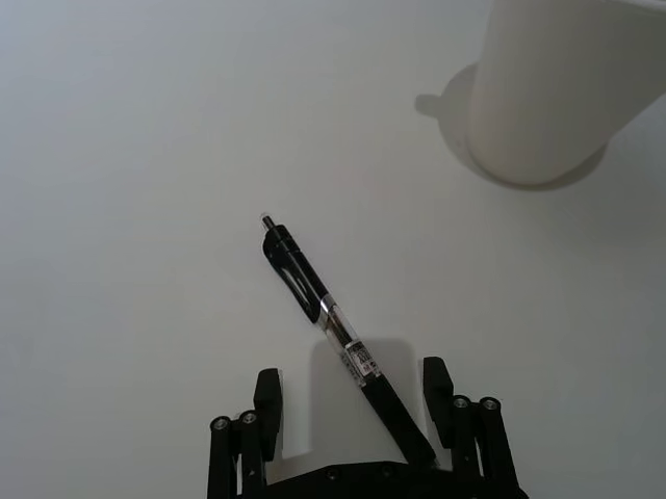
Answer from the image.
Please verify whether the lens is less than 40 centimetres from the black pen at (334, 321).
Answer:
Yes
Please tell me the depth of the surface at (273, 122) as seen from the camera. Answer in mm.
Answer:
I'd say 227 millimetres.
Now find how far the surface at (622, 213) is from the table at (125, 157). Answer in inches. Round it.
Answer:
10 inches or so.
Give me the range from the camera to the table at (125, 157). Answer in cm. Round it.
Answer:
Close to 22 centimetres.
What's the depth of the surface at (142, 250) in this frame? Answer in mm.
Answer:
I'd estimate 201 millimetres.
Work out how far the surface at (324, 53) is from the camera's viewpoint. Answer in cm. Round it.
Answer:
Looks like 25 centimetres.
